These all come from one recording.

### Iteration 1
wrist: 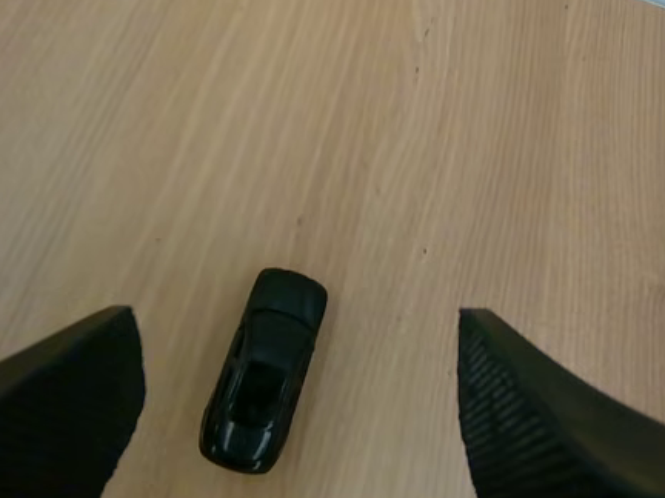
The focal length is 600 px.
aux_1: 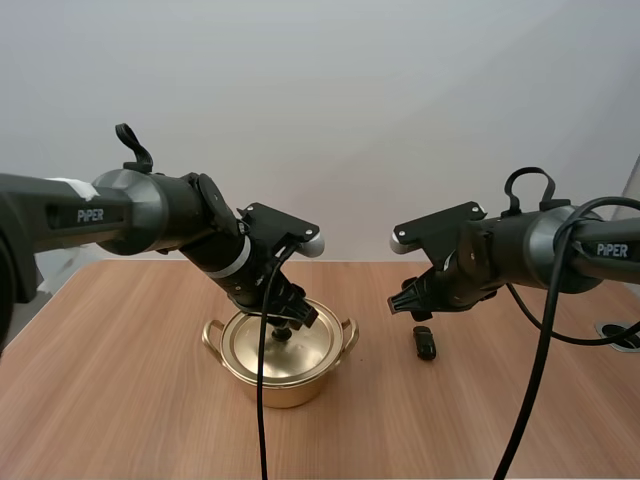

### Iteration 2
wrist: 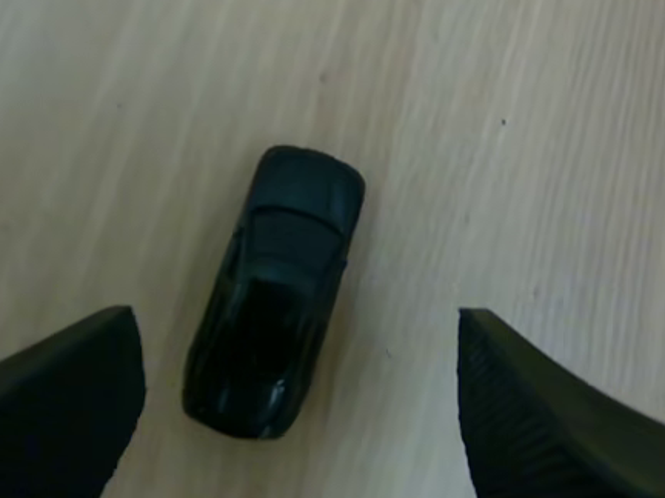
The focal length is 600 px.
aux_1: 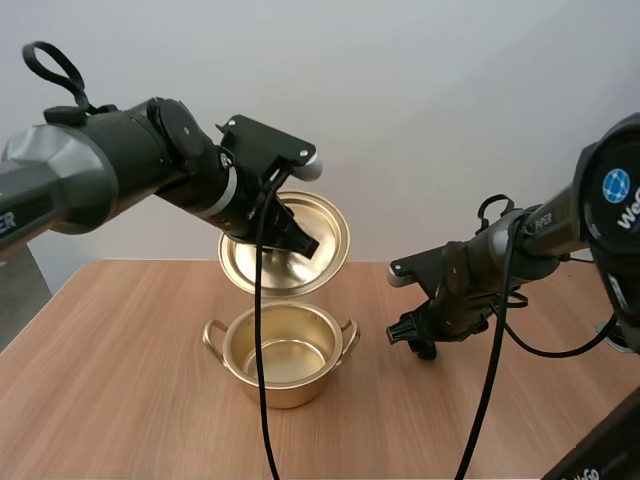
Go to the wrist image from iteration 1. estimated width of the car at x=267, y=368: 26 millimeters

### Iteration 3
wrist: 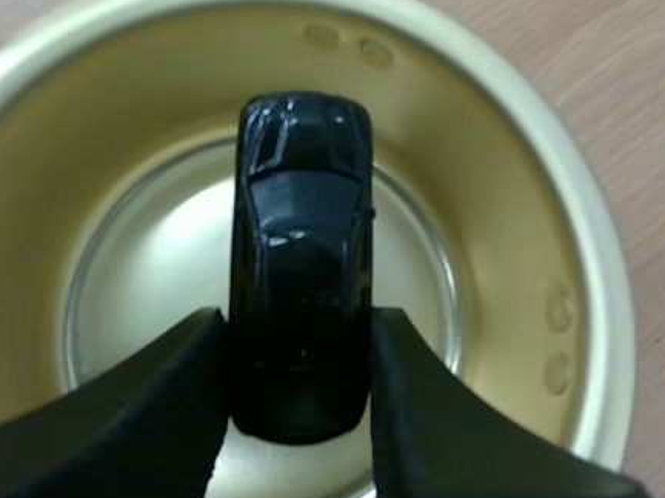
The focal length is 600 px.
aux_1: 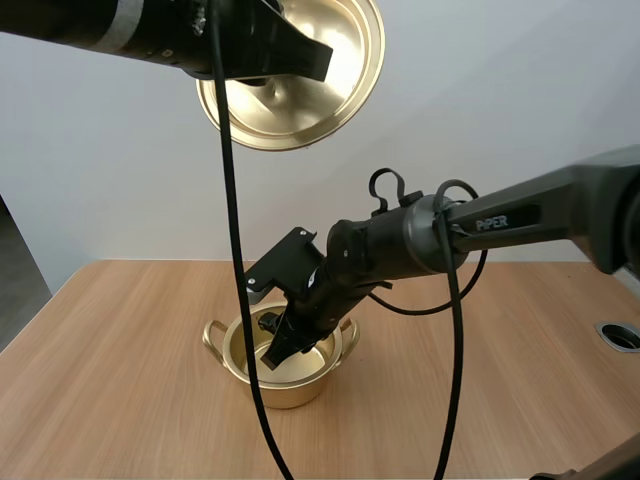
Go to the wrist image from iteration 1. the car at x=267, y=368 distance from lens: 193 millimeters
